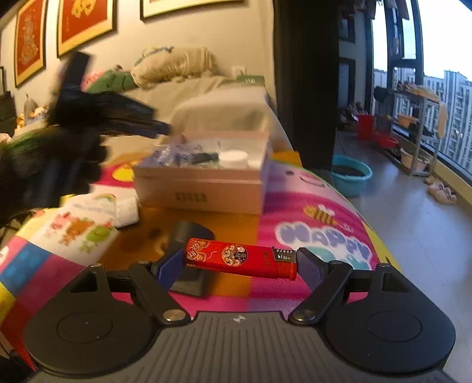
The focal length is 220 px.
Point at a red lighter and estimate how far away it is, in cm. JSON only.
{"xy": [233, 256], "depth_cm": 13.4}
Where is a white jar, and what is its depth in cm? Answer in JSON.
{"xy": [233, 156], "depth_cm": 39.7}
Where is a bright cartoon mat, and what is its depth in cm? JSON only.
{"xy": [310, 233], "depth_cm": 26.6}
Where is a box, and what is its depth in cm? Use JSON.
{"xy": [201, 188], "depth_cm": 29.9}
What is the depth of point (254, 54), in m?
1.15
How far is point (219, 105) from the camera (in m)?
0.53
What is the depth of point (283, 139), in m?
0.54
